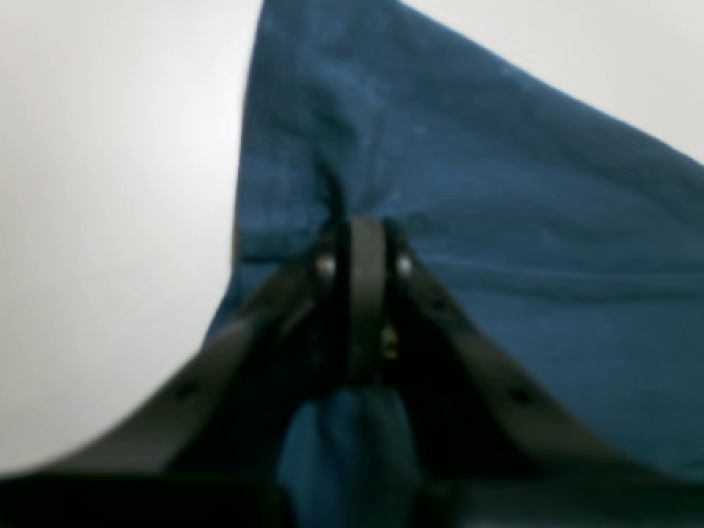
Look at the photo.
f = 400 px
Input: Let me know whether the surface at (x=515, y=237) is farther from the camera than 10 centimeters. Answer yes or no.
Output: yes
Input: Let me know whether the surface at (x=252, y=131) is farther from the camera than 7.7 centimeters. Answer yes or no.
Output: yes
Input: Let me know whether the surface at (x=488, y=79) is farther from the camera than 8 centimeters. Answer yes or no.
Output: yes
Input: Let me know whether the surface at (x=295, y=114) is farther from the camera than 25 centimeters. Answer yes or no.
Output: no
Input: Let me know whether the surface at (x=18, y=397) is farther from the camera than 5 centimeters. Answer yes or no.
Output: yes
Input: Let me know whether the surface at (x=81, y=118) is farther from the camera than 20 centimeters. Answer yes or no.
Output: no
